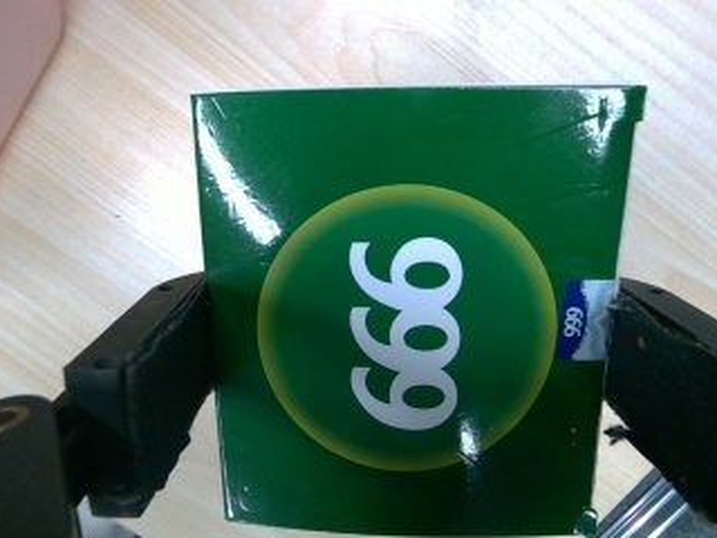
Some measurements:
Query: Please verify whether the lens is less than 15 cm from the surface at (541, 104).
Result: Yes
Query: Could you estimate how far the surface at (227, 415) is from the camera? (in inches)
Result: 3.7 in
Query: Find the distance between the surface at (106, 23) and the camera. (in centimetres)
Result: 19.1 cm
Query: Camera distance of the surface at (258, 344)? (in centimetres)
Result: 8.9 cm
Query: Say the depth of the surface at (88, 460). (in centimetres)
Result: 6.7 cm
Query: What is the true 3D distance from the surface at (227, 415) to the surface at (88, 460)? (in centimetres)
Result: 2.9 cm
